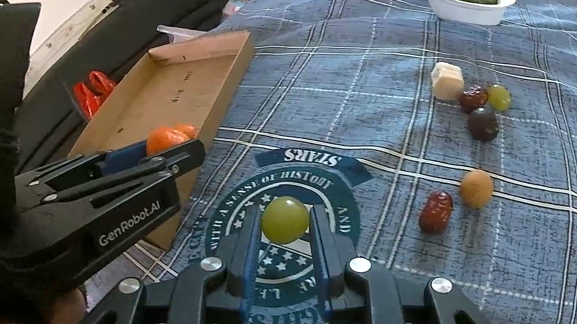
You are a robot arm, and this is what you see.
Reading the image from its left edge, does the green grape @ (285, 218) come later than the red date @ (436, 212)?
no
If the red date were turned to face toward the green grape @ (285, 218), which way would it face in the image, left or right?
left
